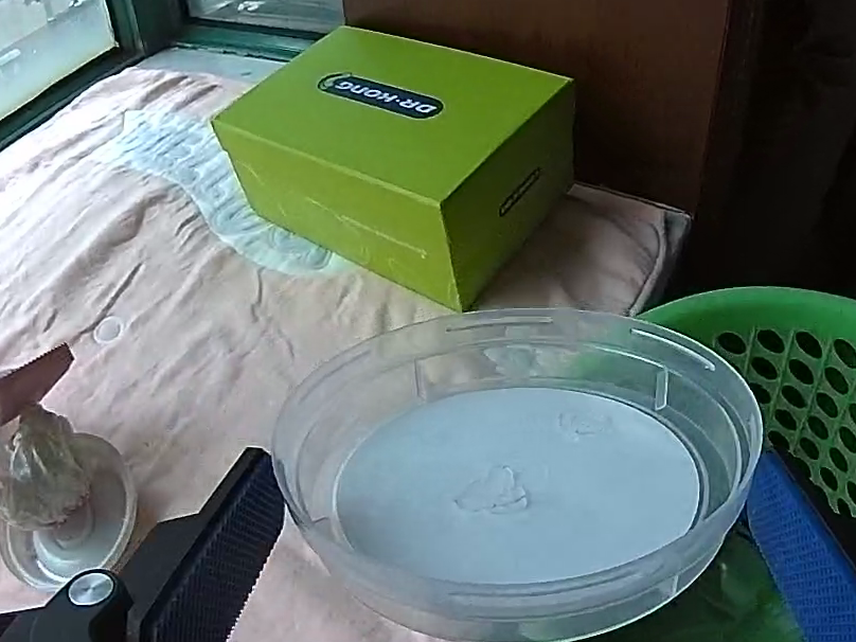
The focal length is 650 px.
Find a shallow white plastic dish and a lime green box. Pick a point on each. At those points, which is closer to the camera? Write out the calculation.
Shallow white plastic dish: pixel (498, 475), depth ~ 13.4 cm
Lime green box: pixel (415, 159), depth ~ 35.2 cm
Depths: 13.4 < 35.2
Closer: shallow white plastic dish
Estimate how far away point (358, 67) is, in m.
0.43
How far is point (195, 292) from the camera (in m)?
0.41
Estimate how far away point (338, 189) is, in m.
0.37
